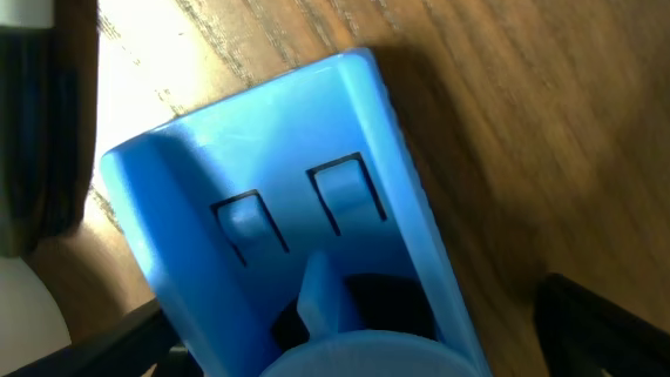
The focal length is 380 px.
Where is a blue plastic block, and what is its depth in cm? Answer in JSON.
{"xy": [272, 179], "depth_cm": 7.6}
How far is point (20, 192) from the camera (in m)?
0.079
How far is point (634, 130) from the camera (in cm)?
8.3
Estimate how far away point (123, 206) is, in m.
0.066
